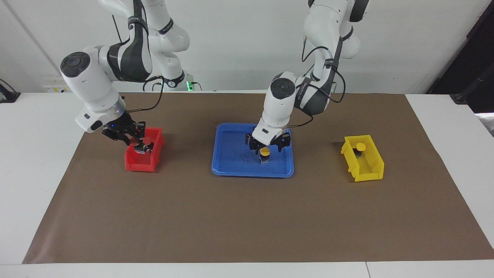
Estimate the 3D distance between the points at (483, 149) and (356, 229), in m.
0.780
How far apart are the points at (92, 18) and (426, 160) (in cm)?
202.1
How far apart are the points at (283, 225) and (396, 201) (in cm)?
45.5
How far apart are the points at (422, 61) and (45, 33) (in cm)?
275.6
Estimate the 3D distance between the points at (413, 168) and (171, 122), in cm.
108.9
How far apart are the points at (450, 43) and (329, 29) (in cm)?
169.9
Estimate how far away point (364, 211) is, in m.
0.887
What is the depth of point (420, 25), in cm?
164.2
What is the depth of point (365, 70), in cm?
194.0
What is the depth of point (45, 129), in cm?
107.6
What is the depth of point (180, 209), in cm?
88.1
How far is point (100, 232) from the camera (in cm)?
82.8
